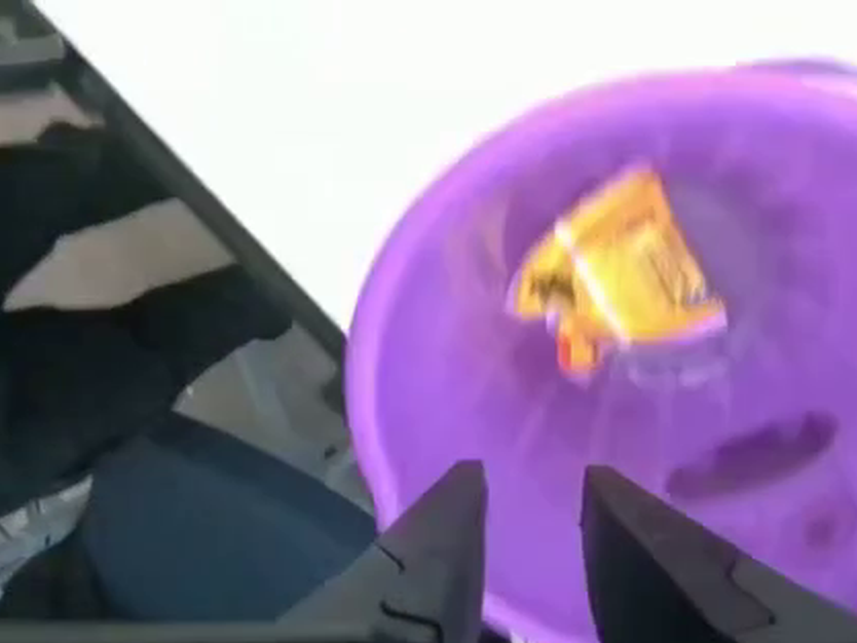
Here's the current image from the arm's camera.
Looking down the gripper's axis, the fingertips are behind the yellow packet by 17.3 cm.
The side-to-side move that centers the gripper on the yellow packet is 4.4 cm right.
